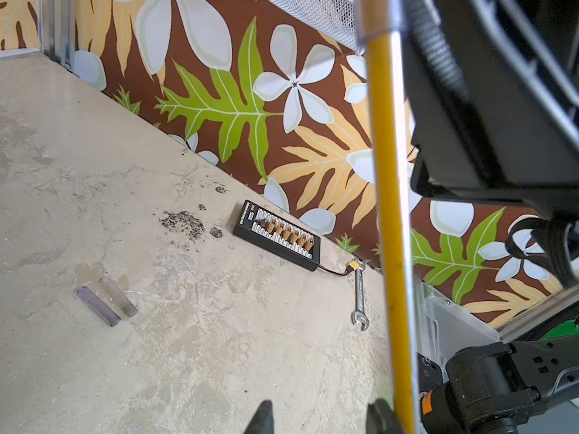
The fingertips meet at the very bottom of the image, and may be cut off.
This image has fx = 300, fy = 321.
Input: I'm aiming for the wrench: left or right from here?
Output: Right
